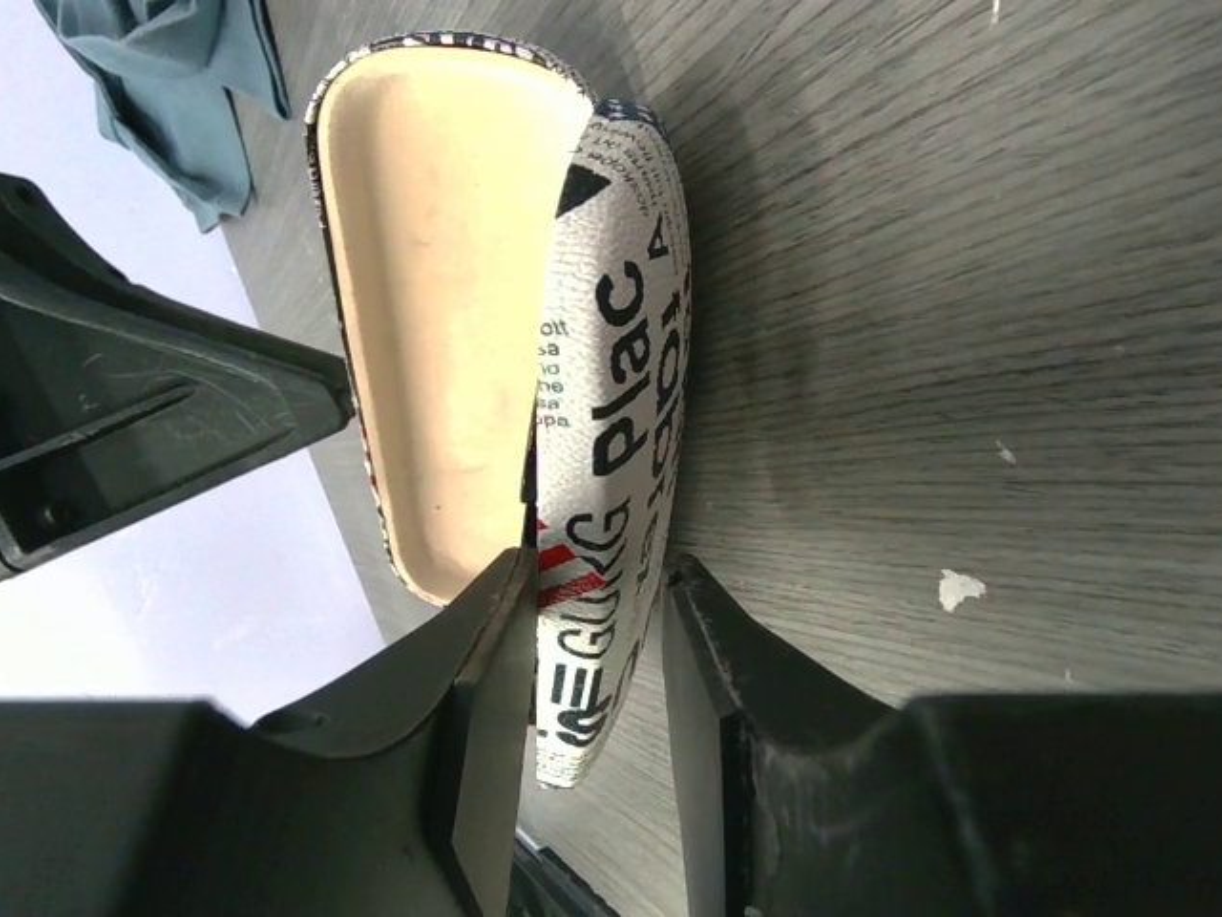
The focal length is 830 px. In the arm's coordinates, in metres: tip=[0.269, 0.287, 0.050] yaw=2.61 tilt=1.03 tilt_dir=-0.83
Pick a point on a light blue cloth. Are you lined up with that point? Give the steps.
Light blue cloth: pixel (167, 52)
Spot straight below the gripper: (760, 497)
Error right in the picture: about -0.369 m
Error up in the picture: about 0.037 m
Picture right, in the arm's axes = (cos(yaw), sin(yaw)) = (cos(2.61), sin(2.61)) = (-0.862, 0.507)
Picture up, in the arm's axes = (-sin(yaw), cos(yaw)) = (-0.507, -0.862)
Move = error right * picture right + error up * picture up = -0.369 * (-0.862, 0.507) + 0.037 * (-0.507, -0.862) = (0.299, -0.219) m
Target = tip + move = (0.269, 0.287) + (0.299, -0.219) = (0.568, 0.068) m
Distance to move = sqrt(0.299^2 + (-0.219)^2) = 0.371 m
Lined up (within 0.02 m)? 0.371 >= 0.02, so no
